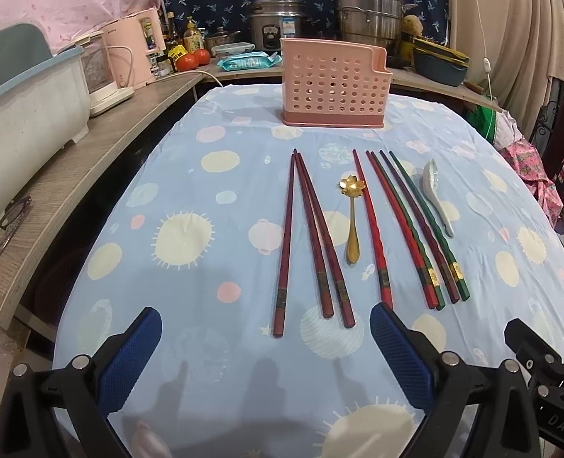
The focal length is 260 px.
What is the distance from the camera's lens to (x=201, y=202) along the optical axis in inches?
10.83

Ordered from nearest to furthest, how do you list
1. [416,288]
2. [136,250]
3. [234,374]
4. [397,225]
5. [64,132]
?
[234,374] < [416,288] < [136,250] < [397,225] < [64,132]

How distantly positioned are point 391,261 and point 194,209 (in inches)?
8.26

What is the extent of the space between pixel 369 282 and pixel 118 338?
0.620ft

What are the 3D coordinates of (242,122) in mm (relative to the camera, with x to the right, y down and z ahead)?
(-66, -183, 409)

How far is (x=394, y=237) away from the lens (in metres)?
0.239

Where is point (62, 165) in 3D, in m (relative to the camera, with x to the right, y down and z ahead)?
(-0.349, -0.105, 0.287)

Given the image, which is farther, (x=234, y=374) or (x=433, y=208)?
(x=433, y=208)

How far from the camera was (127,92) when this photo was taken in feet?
1.599

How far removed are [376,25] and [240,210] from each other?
0.912m

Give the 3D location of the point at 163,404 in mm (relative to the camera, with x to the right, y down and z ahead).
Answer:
(-81, 125, 135)

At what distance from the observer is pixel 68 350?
0.149 meters

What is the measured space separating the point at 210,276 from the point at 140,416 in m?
0.134

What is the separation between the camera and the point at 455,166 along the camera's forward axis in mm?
333

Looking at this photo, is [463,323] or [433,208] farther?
[433,208]

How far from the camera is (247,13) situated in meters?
0.928

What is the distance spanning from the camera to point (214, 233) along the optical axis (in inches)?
9.57

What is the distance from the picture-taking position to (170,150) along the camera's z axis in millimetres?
359

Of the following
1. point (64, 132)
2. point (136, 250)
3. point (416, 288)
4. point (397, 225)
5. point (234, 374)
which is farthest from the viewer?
point (64, 132)

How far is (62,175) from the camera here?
26.3 cm

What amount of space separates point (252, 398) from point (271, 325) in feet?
0.192

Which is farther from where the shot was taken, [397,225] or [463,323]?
[397,225]

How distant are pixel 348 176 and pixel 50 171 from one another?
46.1cm
